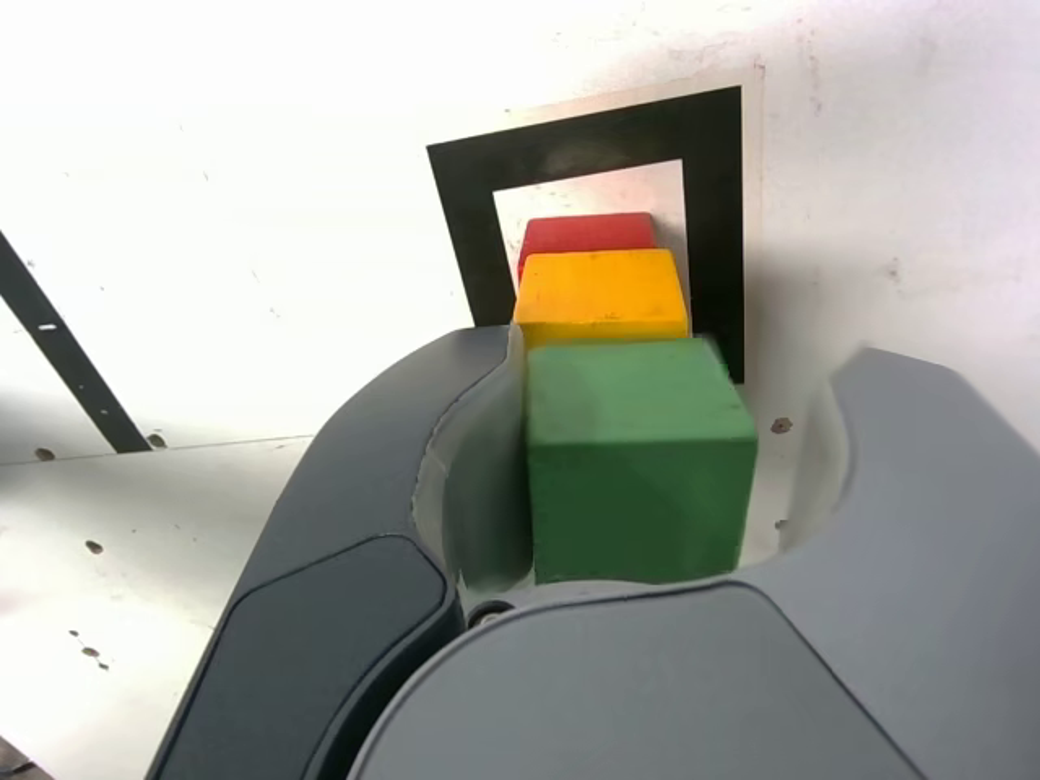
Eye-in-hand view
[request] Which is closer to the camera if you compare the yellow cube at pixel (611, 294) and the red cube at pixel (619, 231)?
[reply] yellow cube
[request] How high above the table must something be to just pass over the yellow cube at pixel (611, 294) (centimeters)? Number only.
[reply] 8.2
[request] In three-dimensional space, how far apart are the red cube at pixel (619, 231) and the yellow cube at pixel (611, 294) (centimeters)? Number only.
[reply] 5.3
